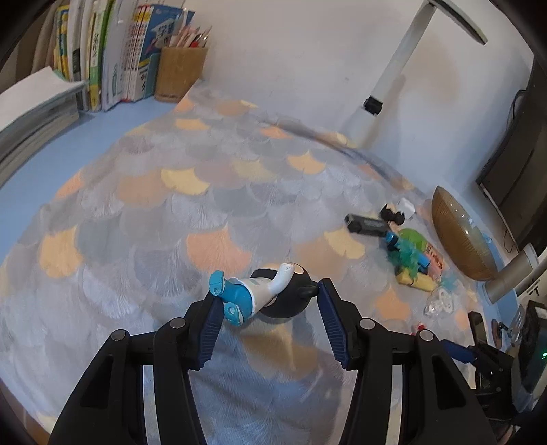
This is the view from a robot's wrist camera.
Operator: Estimate the extra distance from the camera to pixel column 368, row 93 compared with the scale-patterned mat @ column 191, row 192. Use cm. Roughly is fine.
Robot: 15
Operator: Give me the depth of pixel column 267, row 257. Use cm. Roughly is fine.
Robot: 17
Operator: Report the depth value at pixel column 137, row 315. Use cm. Roughly is fine.
Robot: 11
Operator: What distance is pixel column 319, row 159 from the camera at? Use cm. Roughly is fine.
Robot: 31
Operator: For this image, is the camera closer to pixel column 263, row 250 or not, when compared with pixel column 284, row 201? True or false?
Robot: true
Operator: What depth does the camera see pixel column 134, row 114 at? Use cm. Roughly is fine.
Robot: 26
Operator: Using depth, how far is pixel column 267, row 257 from the scale-patterned mat @ column 191, row 192? Use cm. Roughly is fine.
Robot: 10
